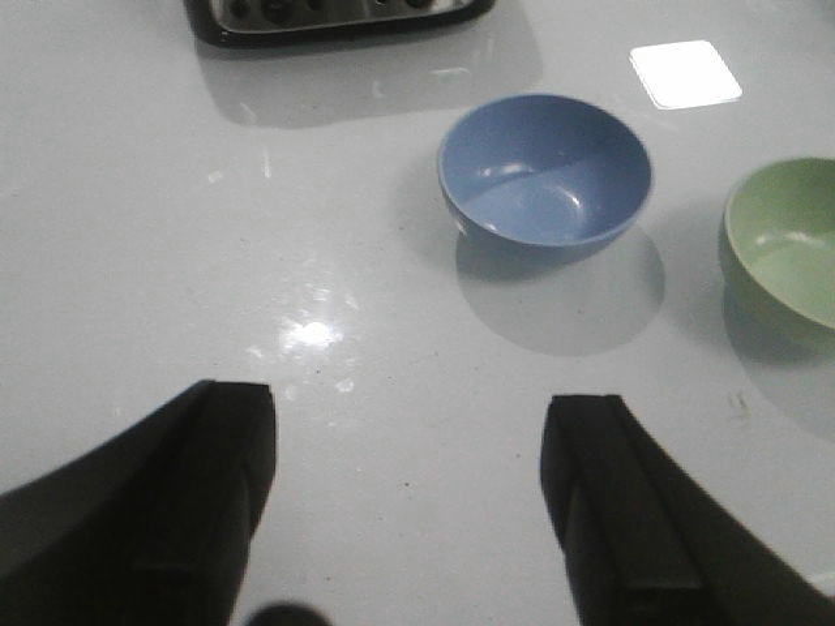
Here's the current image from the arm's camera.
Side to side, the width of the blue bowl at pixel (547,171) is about 0.131m.
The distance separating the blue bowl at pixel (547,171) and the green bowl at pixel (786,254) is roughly 0.165m.
